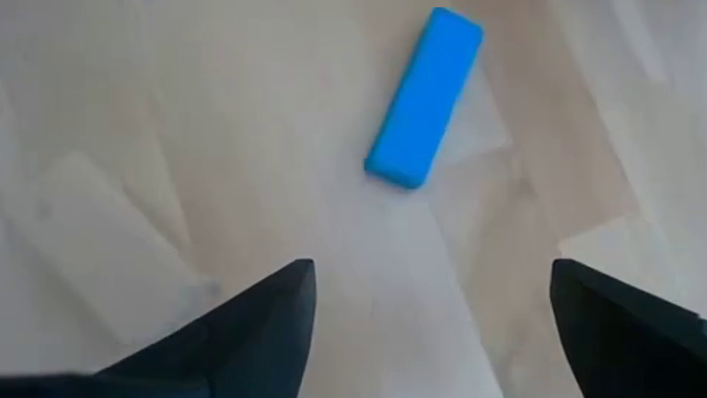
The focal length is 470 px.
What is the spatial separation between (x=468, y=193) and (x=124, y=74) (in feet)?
0.488

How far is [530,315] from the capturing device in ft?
0.628

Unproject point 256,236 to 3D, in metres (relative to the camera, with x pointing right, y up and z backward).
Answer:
(-0.038, -0.015, -0.188)

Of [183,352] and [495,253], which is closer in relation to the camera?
[183,352]

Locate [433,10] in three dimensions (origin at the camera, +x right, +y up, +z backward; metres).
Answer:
(0.034, 0.080, -0.200)

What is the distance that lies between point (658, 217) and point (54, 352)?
0.253 meters

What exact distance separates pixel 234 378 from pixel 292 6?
0.180 meters

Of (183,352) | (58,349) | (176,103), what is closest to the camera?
(183,352)

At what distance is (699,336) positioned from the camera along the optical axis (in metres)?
0.067

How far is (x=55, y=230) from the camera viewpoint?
7.14 inches

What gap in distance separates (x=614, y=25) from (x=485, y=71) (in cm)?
7.5

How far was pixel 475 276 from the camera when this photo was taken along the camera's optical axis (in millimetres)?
193

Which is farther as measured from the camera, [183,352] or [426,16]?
[426,16]

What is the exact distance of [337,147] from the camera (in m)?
0.198

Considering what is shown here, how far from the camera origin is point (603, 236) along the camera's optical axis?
0.661ft

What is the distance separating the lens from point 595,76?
0.712ft

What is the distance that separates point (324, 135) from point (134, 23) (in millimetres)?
90

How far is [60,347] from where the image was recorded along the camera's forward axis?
0.568 feet

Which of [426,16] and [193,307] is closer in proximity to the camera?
[193,307]

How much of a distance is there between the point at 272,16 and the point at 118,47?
2.48 inches

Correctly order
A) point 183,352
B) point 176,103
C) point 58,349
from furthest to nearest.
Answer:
1. point 176,103
2. point 58,349
3. point 183,352

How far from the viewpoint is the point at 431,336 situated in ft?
0.610

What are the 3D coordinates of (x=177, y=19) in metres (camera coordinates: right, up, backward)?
(-0.073, 0.075, -0.203)
